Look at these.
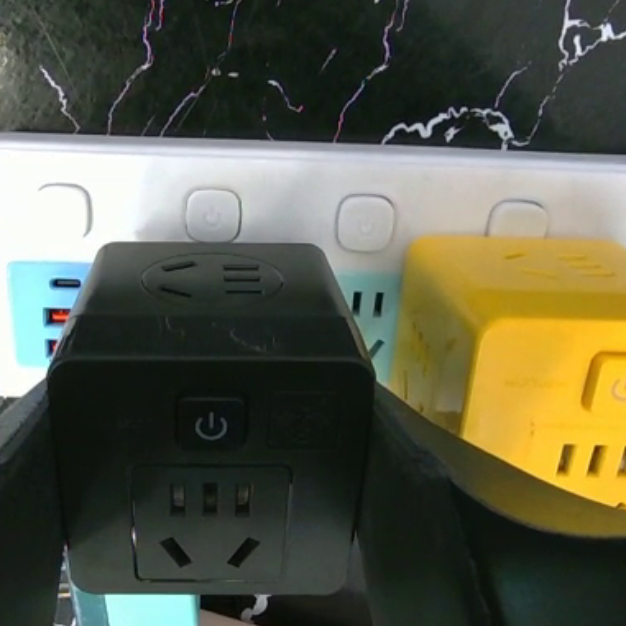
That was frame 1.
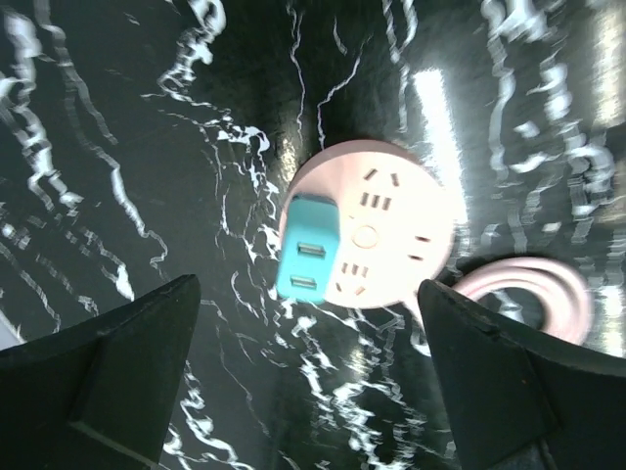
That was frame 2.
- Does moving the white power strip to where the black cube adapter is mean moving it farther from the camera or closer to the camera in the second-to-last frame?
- closer
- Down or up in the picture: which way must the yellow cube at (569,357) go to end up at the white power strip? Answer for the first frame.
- up
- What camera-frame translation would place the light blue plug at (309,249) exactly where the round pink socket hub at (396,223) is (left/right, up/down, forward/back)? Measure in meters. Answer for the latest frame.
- 0.049m right, 0.014m up and 0.041m forward
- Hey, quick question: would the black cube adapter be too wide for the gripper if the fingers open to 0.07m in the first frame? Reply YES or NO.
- NO
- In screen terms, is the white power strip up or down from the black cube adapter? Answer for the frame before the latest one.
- up
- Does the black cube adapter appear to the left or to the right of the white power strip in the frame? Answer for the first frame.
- right
